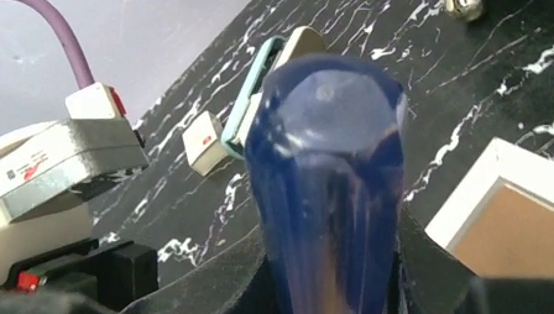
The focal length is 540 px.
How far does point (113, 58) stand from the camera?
612 millimetres

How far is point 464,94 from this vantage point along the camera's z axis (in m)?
0.274

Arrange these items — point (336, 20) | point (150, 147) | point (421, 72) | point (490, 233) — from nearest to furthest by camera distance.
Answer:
point (490, 233), point (421, 72), point (336, 20), point (150, 147)

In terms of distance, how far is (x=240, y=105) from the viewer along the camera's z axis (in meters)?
0.393

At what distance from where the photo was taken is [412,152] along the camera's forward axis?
0.279 meters

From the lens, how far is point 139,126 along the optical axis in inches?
24.39

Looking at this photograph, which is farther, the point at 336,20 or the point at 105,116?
the point at 336,20

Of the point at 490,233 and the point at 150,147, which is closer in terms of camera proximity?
the point at 490,233

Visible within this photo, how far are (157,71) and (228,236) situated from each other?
1.036 feet

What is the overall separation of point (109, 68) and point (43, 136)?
0.428 meters

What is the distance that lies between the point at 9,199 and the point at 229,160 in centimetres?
21.9

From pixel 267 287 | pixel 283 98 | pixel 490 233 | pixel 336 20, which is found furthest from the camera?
pixel 336 20

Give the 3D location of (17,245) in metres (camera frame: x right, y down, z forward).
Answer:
(-0.095, 0.033, 0.220)

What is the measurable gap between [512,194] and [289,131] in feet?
0.562

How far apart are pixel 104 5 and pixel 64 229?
40.2cm

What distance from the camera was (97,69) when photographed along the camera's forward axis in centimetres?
61.4

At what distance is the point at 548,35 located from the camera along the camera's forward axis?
25.1 centimetres

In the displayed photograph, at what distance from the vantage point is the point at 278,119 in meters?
0.071

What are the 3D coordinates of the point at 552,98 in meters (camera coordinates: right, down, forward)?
(0.127, -0.027, 0.230)

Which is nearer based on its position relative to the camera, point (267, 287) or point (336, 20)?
point (267, 287)

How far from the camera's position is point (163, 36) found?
0.610 meters

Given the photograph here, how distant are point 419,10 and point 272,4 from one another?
8.80 inches

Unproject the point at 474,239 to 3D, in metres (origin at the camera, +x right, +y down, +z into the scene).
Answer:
(0.081, 0.034, 0.212)
